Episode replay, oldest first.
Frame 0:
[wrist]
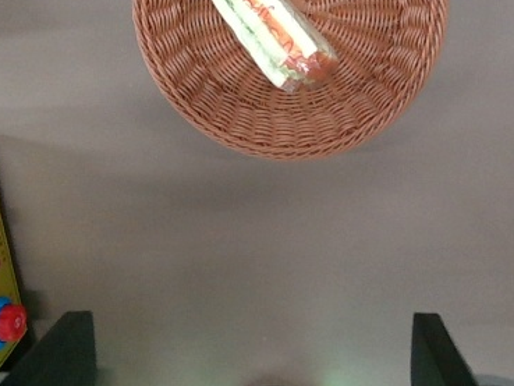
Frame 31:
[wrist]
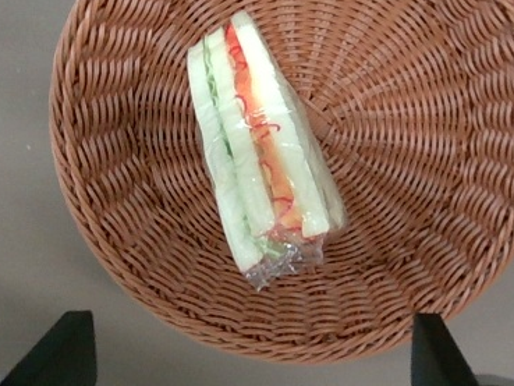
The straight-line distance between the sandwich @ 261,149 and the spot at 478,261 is 15.3 cm.
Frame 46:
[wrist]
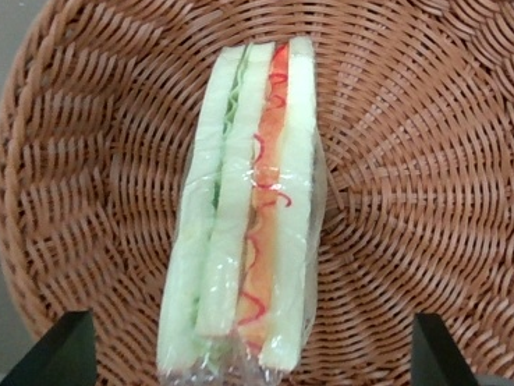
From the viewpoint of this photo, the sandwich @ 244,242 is 19.6 cm away.
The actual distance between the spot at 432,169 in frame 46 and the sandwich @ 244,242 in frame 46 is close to 12.1 cm.
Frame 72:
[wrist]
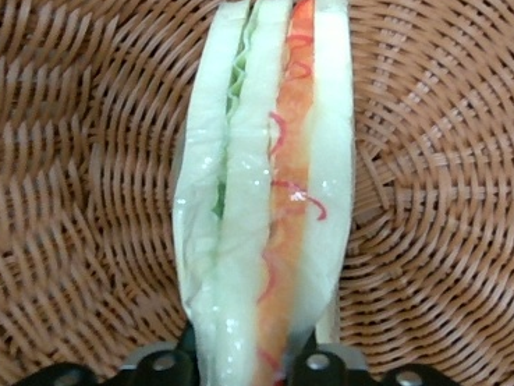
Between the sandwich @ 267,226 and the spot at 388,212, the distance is 9.2 cm.
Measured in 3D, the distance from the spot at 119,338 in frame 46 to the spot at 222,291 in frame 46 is 13.1 cm.
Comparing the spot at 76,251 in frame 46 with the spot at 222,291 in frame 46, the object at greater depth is the spot at 76,251 in frame 46.
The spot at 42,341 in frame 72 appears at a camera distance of 22.3 cm.
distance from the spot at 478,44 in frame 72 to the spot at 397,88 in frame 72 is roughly 3.5 cm
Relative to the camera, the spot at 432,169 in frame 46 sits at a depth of 26.7 cm.
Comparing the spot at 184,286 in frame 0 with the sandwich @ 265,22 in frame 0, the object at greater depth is the spot at 184,286 in frame 0.
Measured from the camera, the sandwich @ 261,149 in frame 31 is 26.4 cm away.
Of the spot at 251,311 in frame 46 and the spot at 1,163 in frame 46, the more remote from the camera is the spot at 1,163 in frame 46.
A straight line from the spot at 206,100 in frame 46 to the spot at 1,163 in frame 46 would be 10.3 cm long.
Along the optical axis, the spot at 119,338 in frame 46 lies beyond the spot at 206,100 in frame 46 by 5.9 cm.
